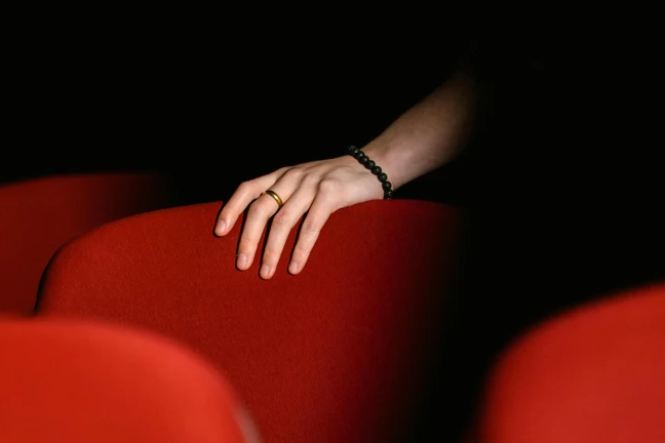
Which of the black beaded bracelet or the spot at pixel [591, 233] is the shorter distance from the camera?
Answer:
The black beaded bracelet.
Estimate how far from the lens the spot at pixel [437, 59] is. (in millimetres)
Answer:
About 1482 mm.
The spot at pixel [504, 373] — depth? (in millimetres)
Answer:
About 728 mm.
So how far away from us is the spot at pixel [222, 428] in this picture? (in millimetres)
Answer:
About 695 mm.
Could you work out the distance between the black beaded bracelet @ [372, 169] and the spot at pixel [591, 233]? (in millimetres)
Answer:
About 331 mm.
